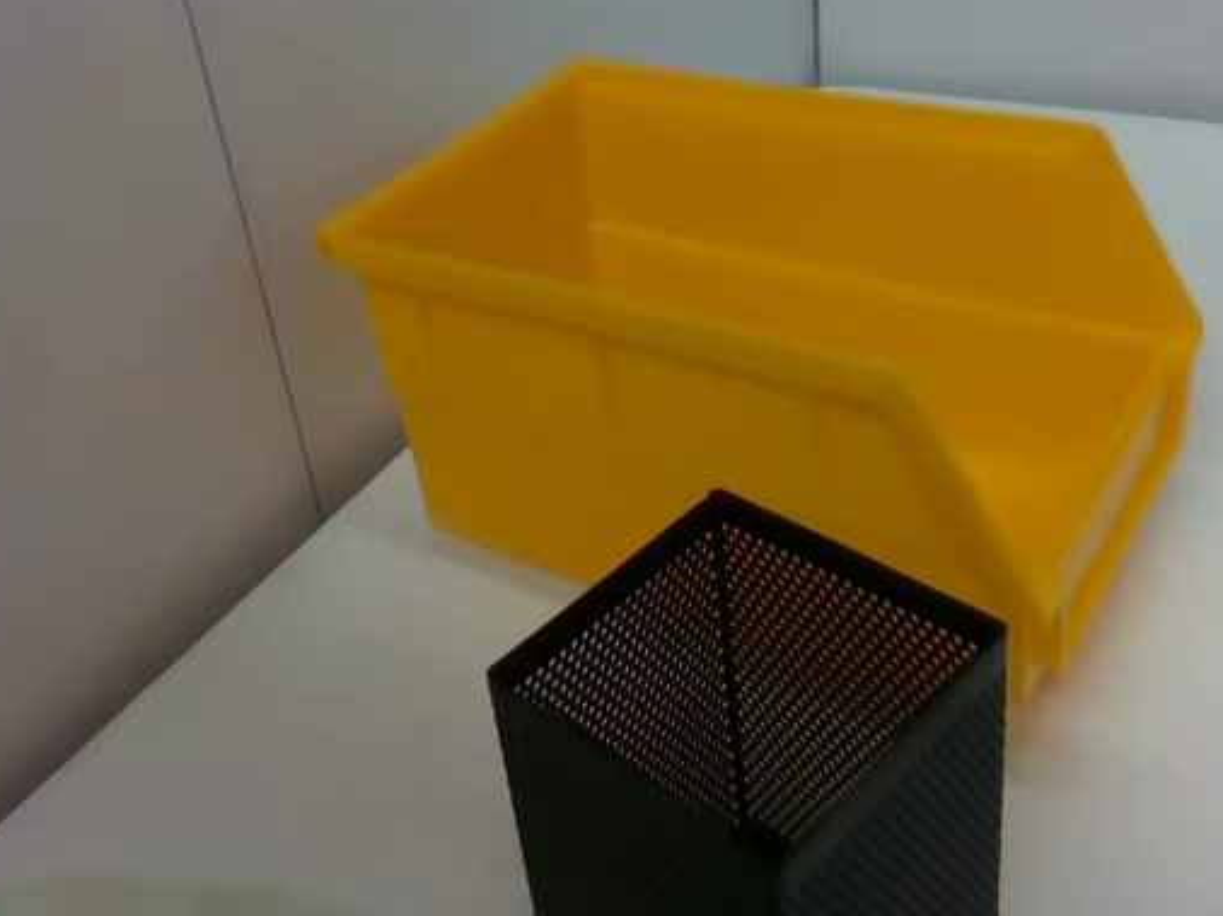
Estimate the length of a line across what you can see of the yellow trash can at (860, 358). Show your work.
Actual size ≈ 25.7 cm
Edge pixels: (330, 221), (1177, 441)
Size in the image = √((1177 - 330)² + (441 - 221)²) = 875 px
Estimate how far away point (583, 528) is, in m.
0.44
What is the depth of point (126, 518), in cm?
45.2
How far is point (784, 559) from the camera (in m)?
0.32
